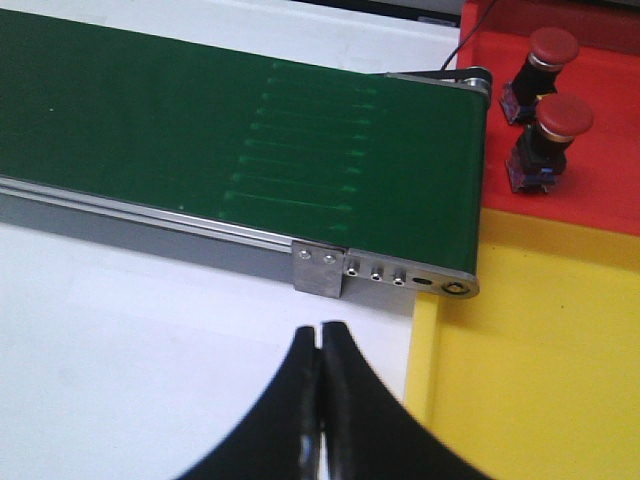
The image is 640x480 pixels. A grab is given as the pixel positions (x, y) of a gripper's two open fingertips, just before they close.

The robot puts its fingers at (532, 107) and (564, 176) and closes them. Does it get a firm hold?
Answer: Yes

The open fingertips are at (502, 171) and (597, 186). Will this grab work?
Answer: No

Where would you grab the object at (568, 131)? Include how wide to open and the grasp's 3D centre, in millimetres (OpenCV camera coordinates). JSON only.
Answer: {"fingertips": [[510, 123], [587, 159]], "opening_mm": 60, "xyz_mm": [171, -65, 367]}

